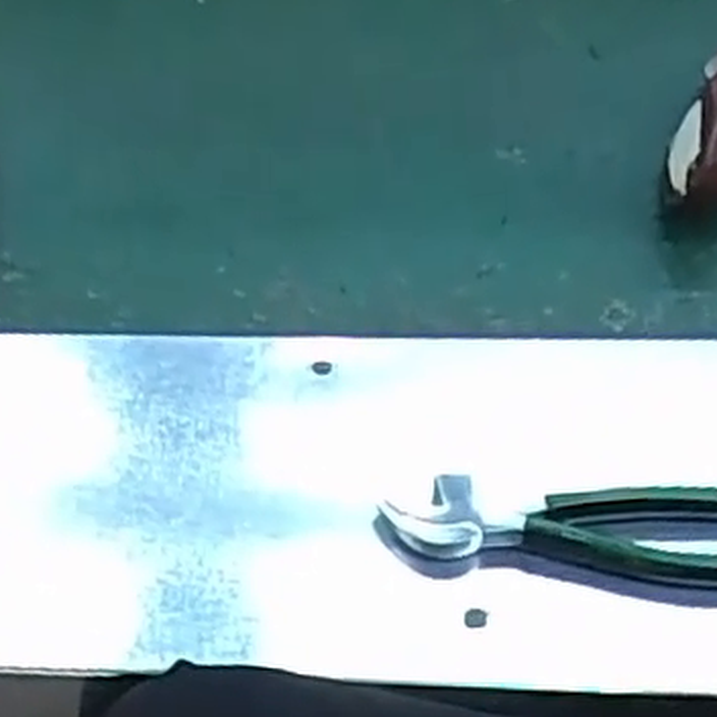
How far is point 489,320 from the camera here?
75.1cm

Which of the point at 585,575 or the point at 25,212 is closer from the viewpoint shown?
the point at 585,575

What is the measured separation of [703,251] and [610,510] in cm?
26.9

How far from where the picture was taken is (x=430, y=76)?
103.1cm

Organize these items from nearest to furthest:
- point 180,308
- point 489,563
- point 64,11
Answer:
point 489,563 < point 180,308 < point 64,11

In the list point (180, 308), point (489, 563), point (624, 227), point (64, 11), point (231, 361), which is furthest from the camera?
point (64, 11)

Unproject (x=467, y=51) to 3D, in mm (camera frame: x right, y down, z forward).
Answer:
(91, -267, 1056)

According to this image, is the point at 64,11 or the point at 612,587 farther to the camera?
the point at 64,11

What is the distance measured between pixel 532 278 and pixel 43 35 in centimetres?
58.9

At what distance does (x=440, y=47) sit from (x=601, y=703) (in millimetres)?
695

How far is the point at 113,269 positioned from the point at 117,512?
0.228 meters

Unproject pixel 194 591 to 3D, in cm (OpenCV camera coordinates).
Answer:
(-7.9, 11.2, 55.7)

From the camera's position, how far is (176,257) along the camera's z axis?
0.775 metres

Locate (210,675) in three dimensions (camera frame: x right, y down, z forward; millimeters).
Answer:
(-64, 136, 497)

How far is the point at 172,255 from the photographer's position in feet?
2.542

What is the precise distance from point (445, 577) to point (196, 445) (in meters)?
0.156

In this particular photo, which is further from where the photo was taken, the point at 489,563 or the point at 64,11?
the point at 64,11

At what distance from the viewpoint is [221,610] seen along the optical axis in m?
0.552

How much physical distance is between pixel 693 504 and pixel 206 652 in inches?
9.74

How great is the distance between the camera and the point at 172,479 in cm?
61.9

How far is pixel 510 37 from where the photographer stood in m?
1.079

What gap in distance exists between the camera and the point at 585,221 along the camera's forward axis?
83.2cm

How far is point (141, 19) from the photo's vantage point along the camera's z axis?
3.623ft
